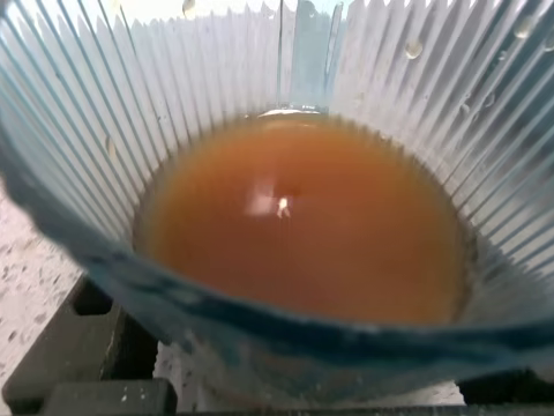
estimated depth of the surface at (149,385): 2.5 inches
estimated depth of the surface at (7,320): 4.9 inches
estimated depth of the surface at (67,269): 5.4 inches
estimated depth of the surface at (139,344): 3.1 inches
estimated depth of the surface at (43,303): 5.1 inches
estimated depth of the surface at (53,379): 2.5 inches
